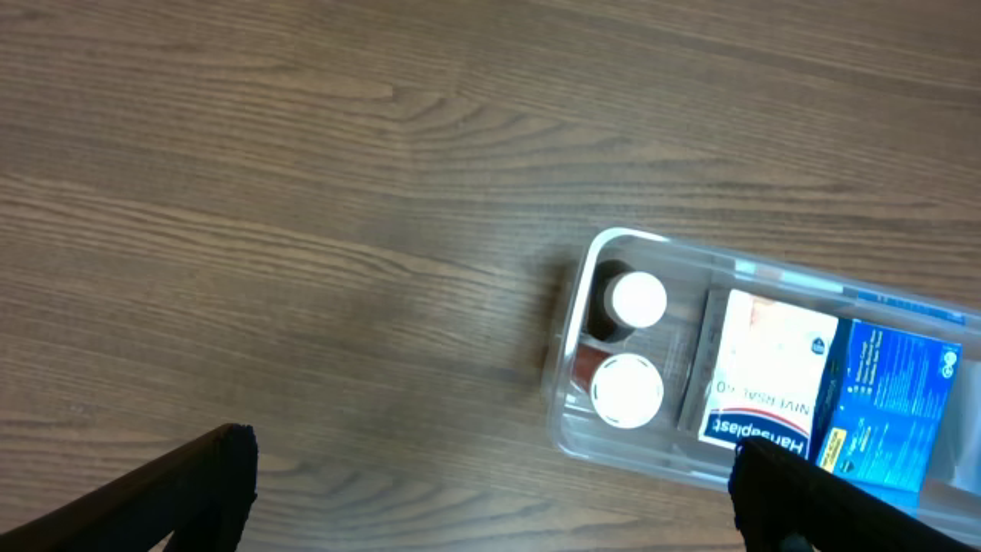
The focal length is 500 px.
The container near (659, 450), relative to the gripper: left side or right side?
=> Right.
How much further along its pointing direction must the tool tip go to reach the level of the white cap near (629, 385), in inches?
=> 4.5 inches.
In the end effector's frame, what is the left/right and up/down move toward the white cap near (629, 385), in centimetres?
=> Right: 6.4 centimetres, then down: 7.5 centimetres.
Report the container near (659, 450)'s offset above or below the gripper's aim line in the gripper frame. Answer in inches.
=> Down: 7.6 inches.
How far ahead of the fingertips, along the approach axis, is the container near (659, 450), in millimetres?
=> 191 millimetres.
